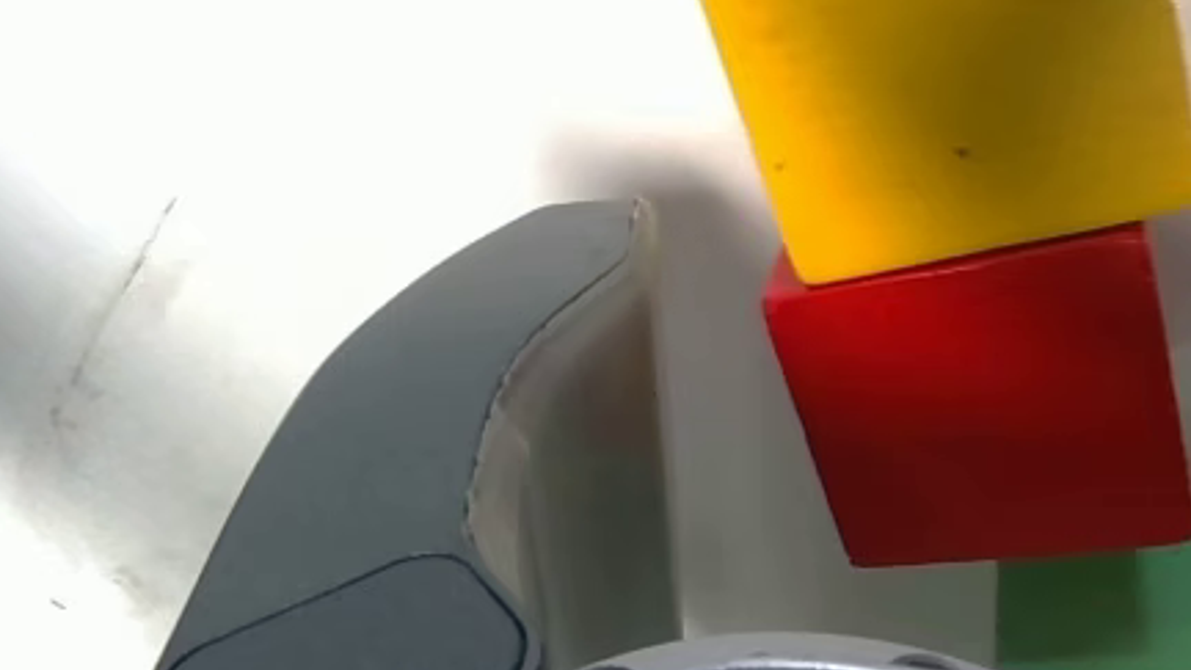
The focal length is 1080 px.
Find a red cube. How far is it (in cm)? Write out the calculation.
Location: (985, 398)
Endpoints: (799, 417), (1170, 382)
Span in pixels = √((1170 - 799)² + (417 - 382)²) = 373 px
True span ≈ 4.0 cm
Distance = focal length · true span / span in pixels = 1080 · 4.0 / 373 = 11.6 cm
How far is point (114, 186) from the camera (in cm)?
19.1
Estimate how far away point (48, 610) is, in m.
0.269
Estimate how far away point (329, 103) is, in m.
0.169
